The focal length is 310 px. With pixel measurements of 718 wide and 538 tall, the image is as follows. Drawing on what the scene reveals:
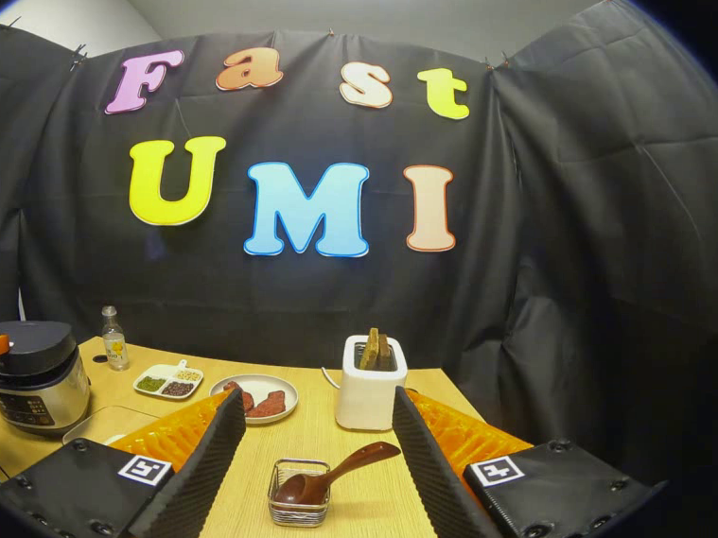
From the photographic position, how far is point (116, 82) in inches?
24.73

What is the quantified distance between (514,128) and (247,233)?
3.452ft

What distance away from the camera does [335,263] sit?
88.0 centimetres

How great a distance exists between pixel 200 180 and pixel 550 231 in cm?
109.0

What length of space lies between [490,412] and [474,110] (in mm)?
1219

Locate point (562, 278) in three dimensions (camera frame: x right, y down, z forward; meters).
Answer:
(0.616, 0.033, 0.765)

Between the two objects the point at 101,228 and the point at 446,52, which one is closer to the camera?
the point at 101,228

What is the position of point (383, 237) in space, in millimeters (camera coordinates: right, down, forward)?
(74, -104, 898)

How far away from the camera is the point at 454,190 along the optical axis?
940 millimetres

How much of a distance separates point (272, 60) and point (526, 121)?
0.941 m

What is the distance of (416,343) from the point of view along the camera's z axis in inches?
36.75

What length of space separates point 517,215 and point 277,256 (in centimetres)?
81.1

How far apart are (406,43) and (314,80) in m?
0.469

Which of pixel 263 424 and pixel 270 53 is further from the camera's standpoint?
pixel 270 53

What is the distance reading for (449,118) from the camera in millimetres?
937

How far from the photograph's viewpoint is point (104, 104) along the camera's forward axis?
635 mm

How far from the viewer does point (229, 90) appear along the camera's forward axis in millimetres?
777

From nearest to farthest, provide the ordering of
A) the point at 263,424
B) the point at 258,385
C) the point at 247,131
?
1. the point at 263,424
2. the point at 258,385
3. the point at 247,131

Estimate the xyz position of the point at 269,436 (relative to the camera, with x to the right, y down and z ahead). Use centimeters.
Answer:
(-15.9, 36.1, 47.6)

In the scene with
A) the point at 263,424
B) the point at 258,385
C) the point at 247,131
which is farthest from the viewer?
the point at 247,131

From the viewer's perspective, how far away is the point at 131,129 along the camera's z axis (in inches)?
27.62

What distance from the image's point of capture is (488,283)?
3.058 ft
